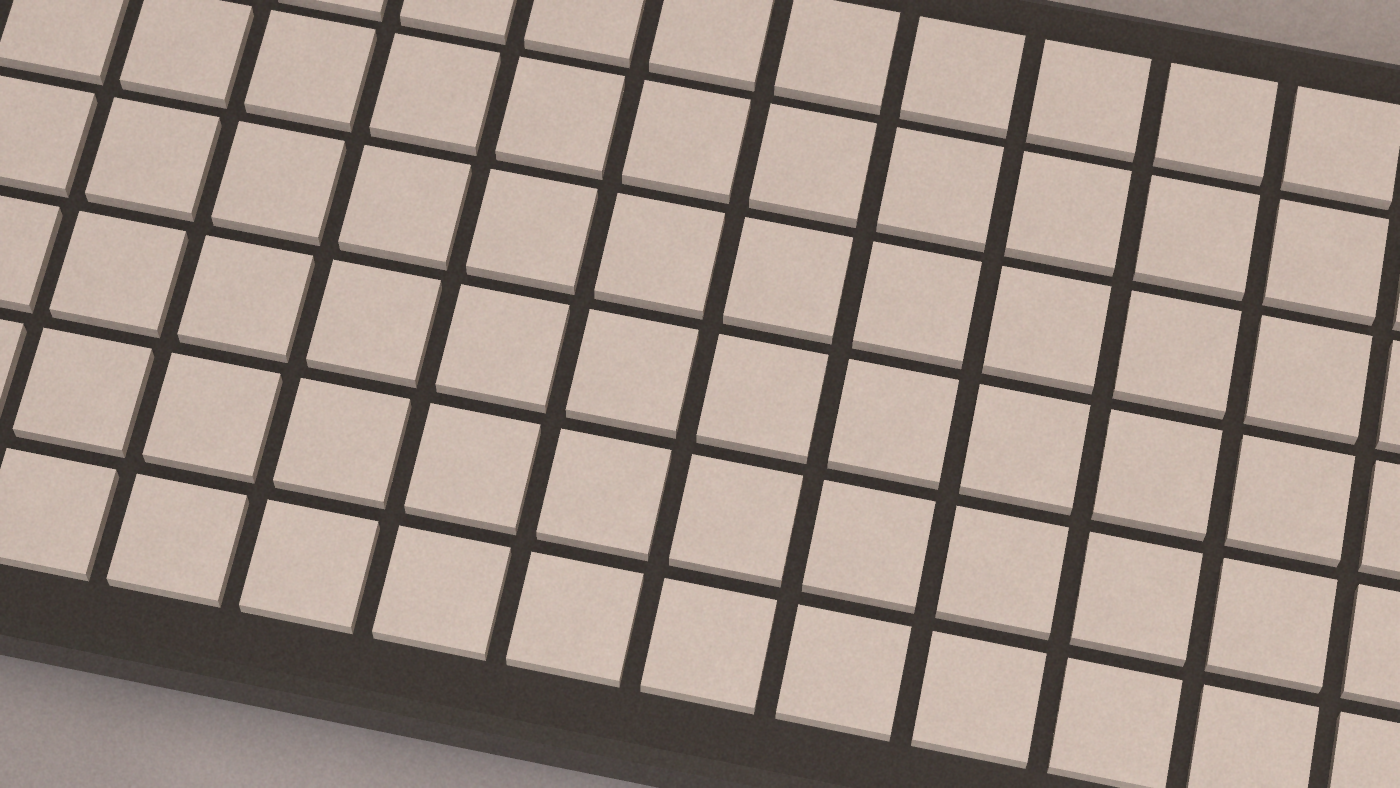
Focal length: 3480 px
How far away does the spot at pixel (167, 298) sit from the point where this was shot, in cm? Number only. 50.1
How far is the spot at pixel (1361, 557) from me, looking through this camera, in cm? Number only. 48.8
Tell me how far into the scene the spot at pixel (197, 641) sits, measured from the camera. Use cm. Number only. 48.3
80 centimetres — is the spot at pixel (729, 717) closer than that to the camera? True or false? true
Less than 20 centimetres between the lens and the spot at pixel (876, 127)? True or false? false
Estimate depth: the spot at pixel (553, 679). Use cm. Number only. 48.2
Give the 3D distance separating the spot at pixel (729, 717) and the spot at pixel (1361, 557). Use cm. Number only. 9.2
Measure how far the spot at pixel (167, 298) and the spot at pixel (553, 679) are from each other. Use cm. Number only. 8.0
